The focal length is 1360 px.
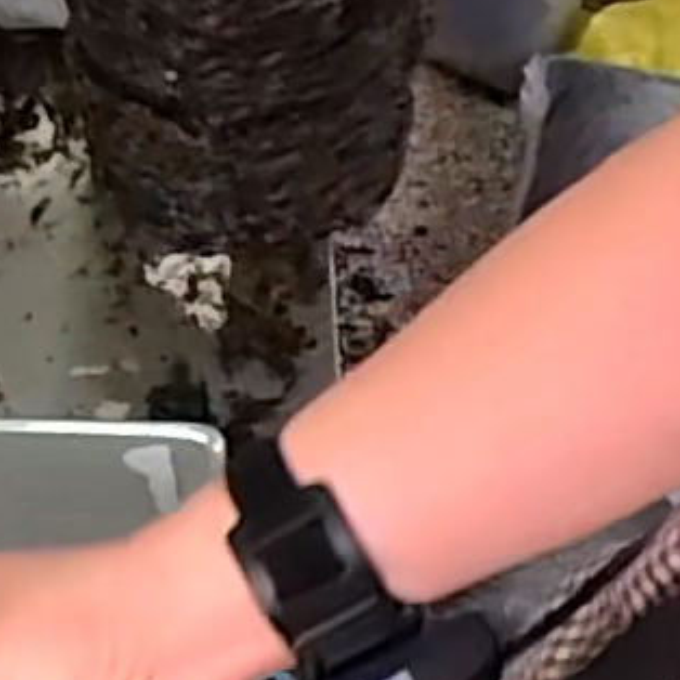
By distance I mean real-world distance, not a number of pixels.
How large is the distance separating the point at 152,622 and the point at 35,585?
3.8 centimetres

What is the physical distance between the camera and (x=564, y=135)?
4.934 ft

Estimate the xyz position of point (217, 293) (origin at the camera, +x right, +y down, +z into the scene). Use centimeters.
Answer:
(-7.4, -2.8, 82.2)

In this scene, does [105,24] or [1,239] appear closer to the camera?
[105,24]

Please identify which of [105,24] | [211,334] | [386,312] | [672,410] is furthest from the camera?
[386,312]

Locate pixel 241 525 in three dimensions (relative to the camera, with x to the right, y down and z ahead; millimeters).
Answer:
(-30, 56, 421)

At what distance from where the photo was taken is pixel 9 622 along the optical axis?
0.411m

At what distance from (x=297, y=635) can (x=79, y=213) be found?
48.3cm

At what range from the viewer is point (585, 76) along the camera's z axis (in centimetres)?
153.5

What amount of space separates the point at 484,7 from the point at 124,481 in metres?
1.140

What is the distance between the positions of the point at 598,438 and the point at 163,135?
43.0 cm

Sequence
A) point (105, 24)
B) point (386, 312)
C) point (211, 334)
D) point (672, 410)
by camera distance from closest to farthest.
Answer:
point (672, 410) < point (105, 24) < point (211, 334) < point (386, 312)

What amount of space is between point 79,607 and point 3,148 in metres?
0.529

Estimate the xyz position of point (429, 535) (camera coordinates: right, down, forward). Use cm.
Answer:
(2.7, 5.8, 41.4)

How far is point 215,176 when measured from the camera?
0.777 m

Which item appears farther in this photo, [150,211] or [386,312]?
[386,312]

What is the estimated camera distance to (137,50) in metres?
0.724

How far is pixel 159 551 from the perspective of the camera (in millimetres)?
421

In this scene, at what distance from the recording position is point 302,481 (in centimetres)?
42.0

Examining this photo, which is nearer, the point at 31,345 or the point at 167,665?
the point at 167,665

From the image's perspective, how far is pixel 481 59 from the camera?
65.76 inches

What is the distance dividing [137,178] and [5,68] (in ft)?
0.557

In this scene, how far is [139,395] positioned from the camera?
0.789 m
